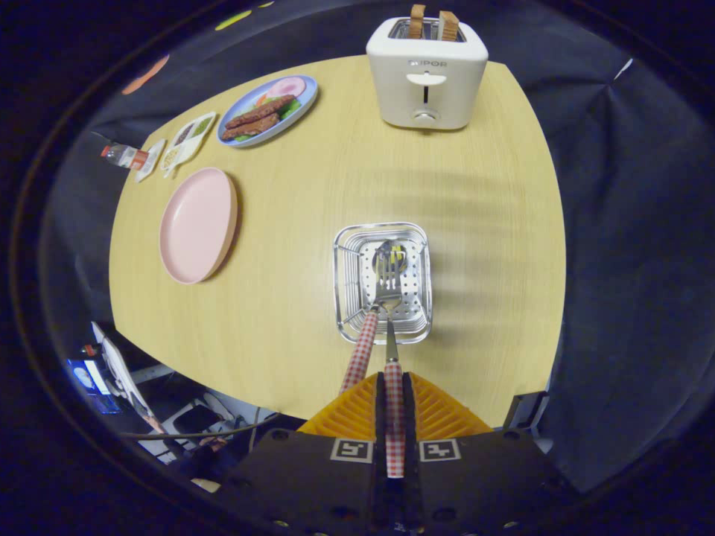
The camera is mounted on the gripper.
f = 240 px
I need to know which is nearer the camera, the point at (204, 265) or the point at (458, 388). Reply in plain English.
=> Weighing the point at (204, 265) against the point at (458, 388) for camera distance, the nearer is the point at (458, 388).
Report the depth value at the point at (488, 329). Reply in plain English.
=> Along the camera's viewing axis, the point at (488, 329) is 25.0 cm out.
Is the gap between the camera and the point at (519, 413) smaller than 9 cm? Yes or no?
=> no
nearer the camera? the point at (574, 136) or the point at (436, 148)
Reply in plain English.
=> Between the point at (574, 136) and the point at (436, 148), the one that comes first in depth is the point at (436, 148).
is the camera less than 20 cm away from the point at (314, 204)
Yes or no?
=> no
